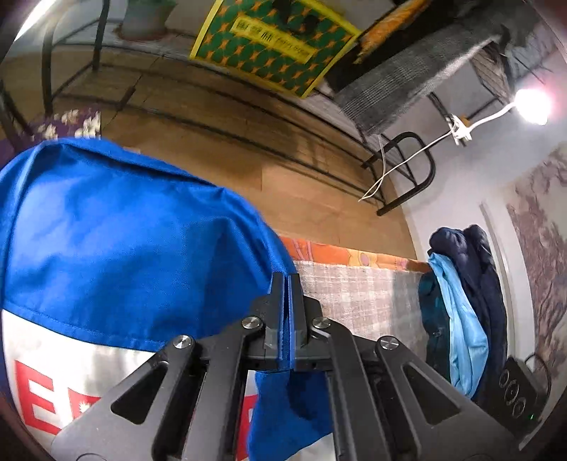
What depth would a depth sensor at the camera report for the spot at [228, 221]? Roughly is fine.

Looks like 7 in.

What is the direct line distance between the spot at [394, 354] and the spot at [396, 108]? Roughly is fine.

They're about 21 in apart.

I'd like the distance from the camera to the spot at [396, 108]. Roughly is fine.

It's about 16 in away.

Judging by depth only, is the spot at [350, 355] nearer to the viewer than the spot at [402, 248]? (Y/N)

Y

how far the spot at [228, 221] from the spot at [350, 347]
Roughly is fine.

5 in

